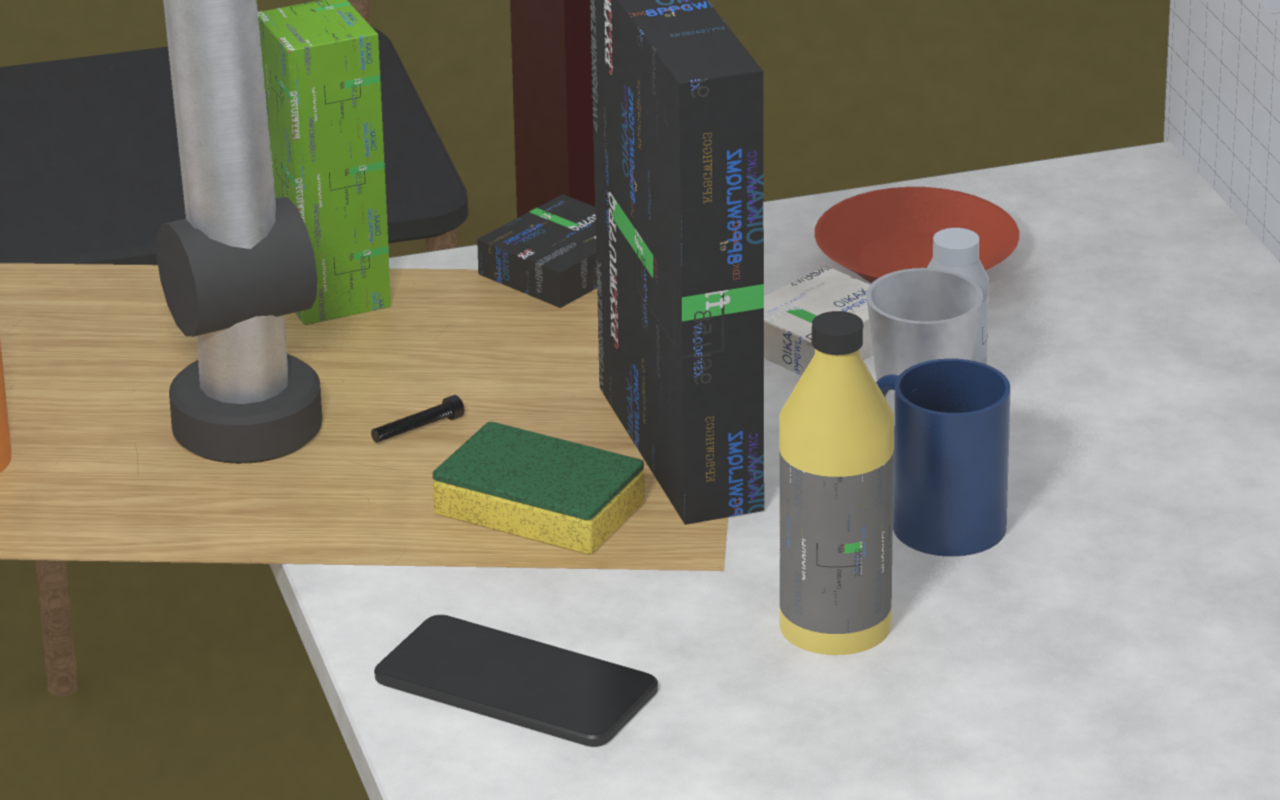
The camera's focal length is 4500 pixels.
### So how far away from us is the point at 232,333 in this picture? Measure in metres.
2.87 meters

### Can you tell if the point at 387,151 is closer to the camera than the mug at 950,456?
no

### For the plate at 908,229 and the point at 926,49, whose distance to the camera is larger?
the point at 926,49

